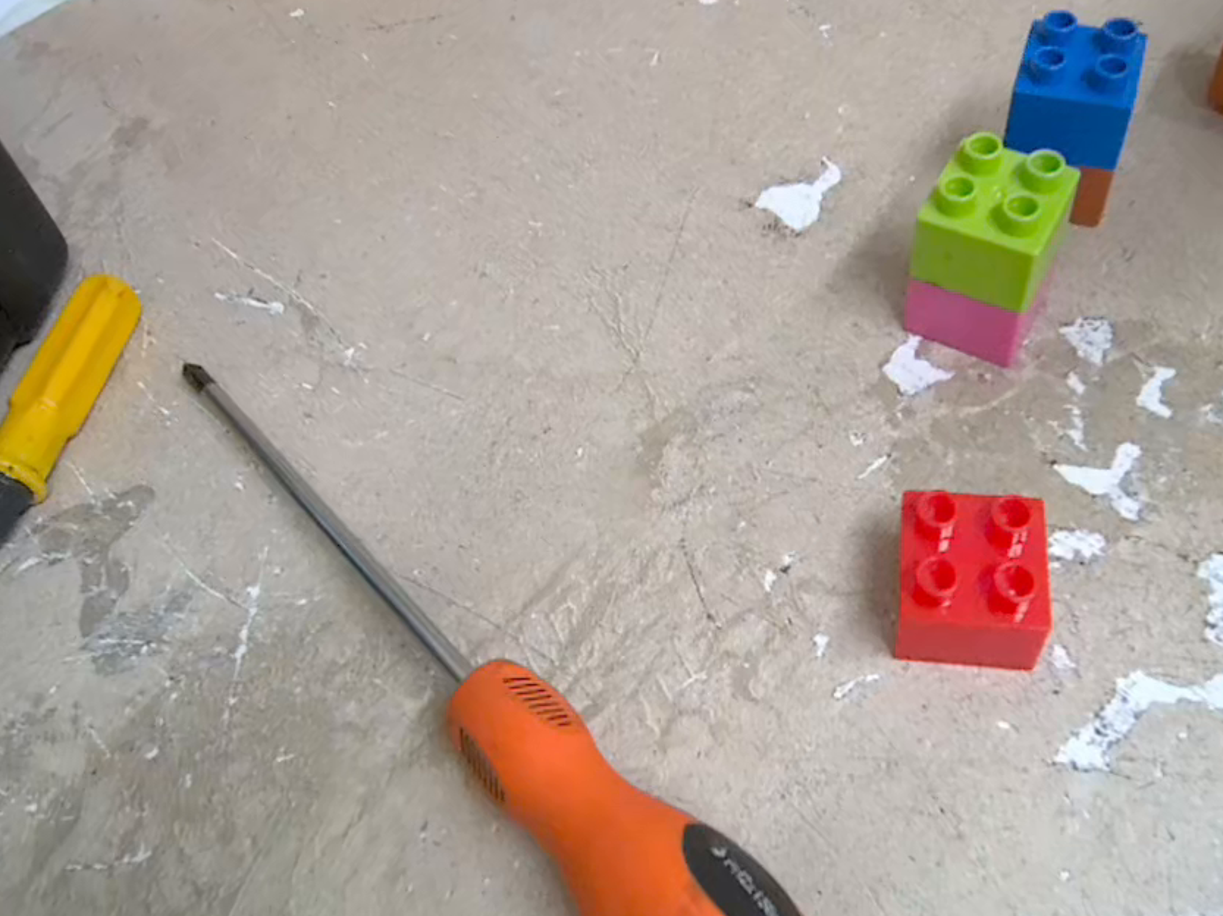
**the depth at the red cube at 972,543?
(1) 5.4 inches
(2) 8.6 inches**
2

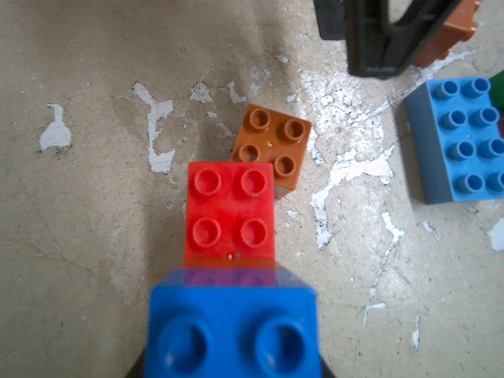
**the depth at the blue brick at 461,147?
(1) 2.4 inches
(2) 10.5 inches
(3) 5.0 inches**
3

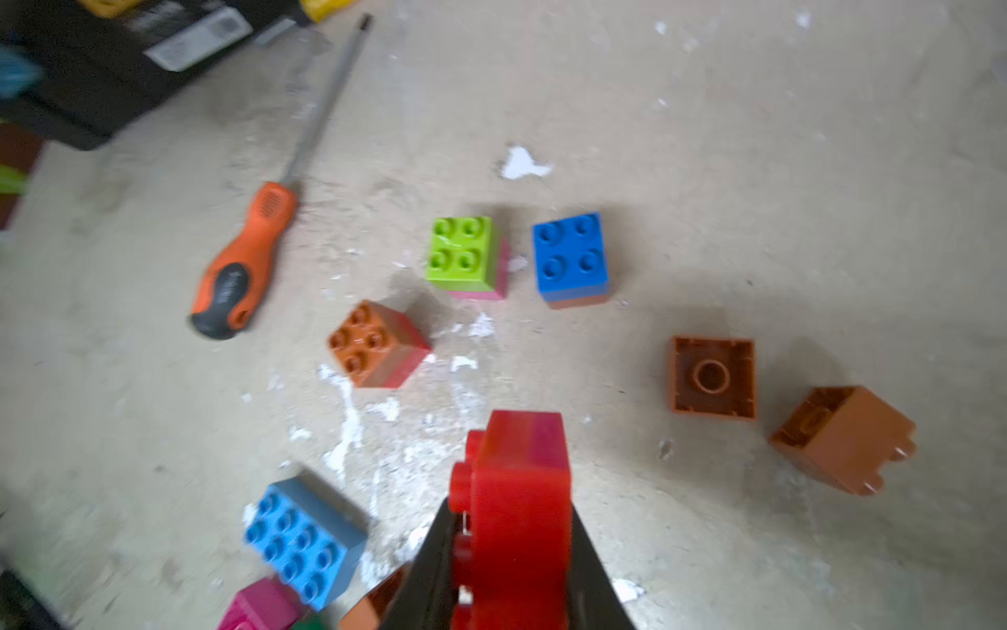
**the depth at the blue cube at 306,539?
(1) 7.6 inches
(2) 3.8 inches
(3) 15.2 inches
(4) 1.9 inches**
1

